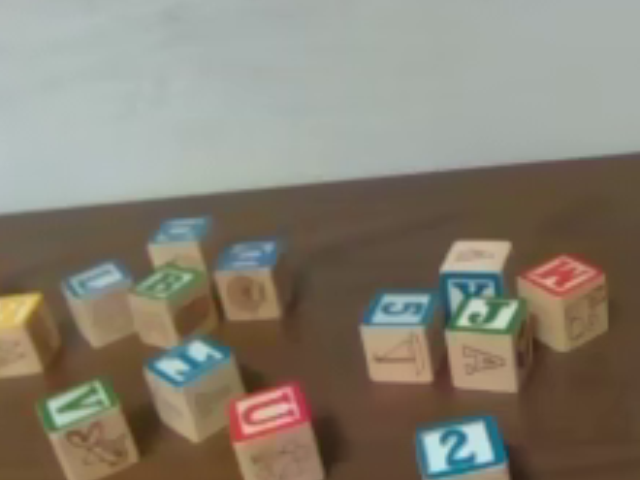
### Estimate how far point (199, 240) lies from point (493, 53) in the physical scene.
about 21.2 cm

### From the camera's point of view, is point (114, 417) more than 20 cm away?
yes

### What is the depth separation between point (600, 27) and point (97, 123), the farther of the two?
about 9.5 cm

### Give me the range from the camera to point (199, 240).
about 53.2 cm

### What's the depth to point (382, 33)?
about 58.9 cm

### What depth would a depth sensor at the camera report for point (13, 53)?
about 64.4 cm

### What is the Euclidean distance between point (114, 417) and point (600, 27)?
about 36.2 cm

